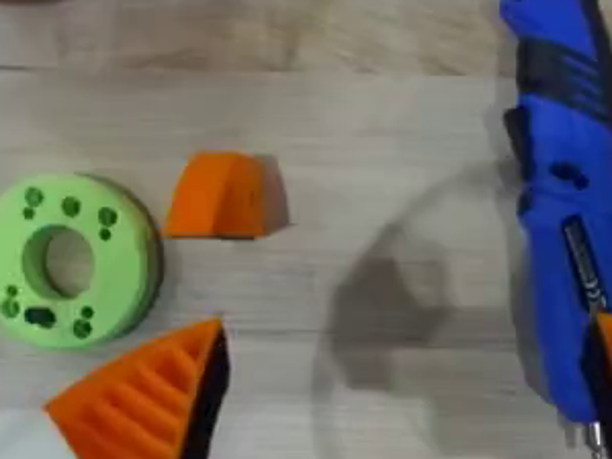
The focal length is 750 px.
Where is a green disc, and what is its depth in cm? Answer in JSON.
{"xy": [50, 203], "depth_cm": 37.0}
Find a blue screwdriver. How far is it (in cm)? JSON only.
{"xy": [578, 210], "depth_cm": 33.4}
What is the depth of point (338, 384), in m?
0.389
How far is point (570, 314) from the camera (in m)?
0.337
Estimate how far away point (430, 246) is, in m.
0.381
